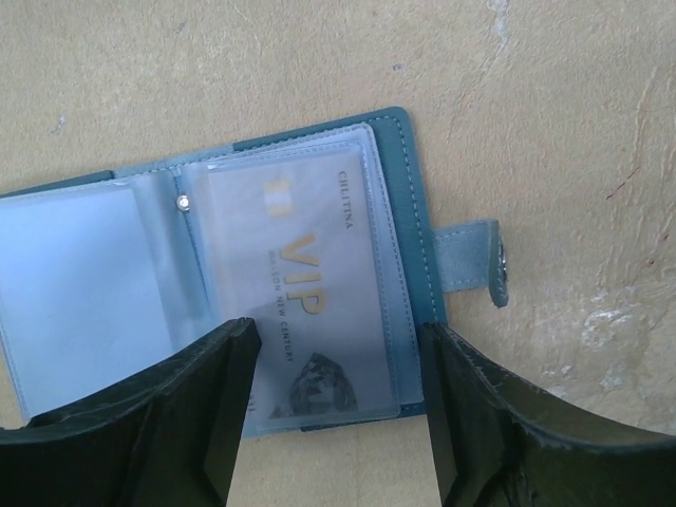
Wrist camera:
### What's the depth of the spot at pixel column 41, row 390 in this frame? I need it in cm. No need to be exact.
16

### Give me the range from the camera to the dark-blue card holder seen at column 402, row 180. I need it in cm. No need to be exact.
14

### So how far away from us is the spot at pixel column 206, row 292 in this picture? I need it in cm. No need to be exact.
16

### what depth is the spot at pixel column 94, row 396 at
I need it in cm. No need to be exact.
9

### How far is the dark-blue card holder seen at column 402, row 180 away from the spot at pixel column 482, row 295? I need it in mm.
47

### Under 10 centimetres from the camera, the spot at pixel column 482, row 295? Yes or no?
No

